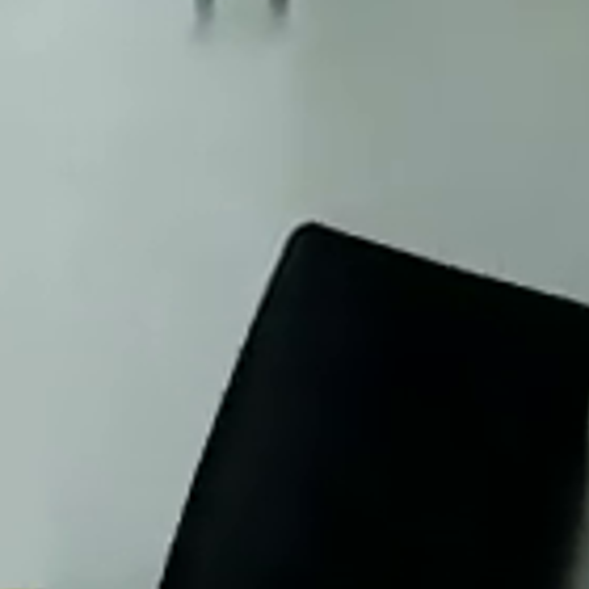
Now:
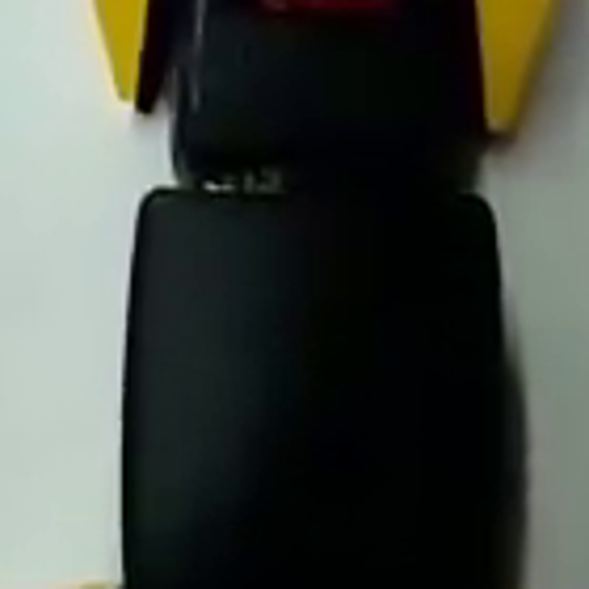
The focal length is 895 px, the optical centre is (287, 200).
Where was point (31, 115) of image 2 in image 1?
[38, 179]
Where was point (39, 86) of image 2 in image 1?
[46, 152]
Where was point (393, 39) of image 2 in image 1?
moved
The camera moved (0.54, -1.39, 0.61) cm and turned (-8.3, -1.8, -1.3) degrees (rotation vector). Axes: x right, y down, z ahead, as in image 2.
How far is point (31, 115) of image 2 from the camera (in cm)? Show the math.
Same point in image 1: (38, 179)
Lens distortion: too large to triangulate
Estimated depth ≈ 16.6 cm
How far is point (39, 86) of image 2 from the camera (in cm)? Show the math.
Same point in image 1: (46, 152)
Lens distortion: too large to triangulate
Estimated depth ≈ 17.0 cm
